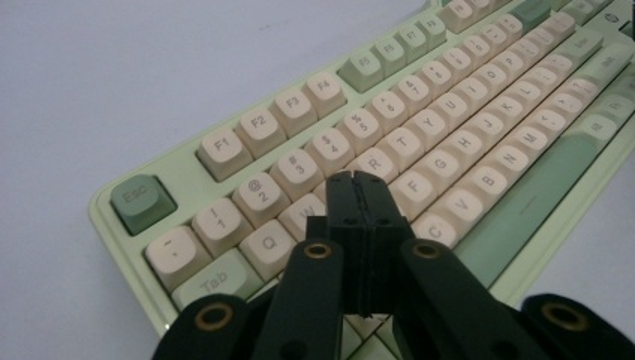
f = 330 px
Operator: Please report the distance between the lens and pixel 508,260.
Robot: About 12.6 cm
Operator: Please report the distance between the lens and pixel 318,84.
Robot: About 15.7 cm
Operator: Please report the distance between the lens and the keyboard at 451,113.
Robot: About 16.1 cm
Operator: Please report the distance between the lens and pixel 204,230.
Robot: About 11.8 cm
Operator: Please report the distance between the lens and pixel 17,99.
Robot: About 19.6 cm
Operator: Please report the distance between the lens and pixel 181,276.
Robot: About 11.3 cm
